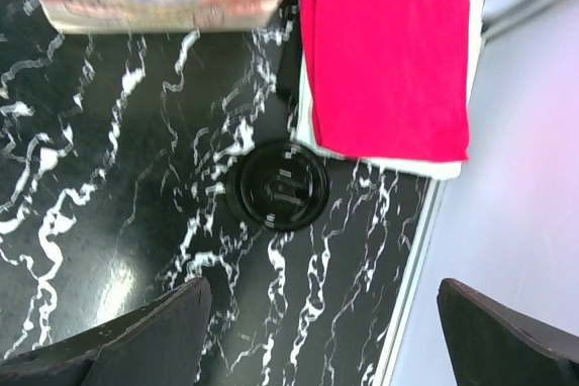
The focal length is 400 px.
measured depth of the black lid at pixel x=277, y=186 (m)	0.385
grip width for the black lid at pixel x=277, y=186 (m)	0.082
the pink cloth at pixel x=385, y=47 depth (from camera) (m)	0.456
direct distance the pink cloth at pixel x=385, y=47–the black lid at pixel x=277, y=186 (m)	0.217
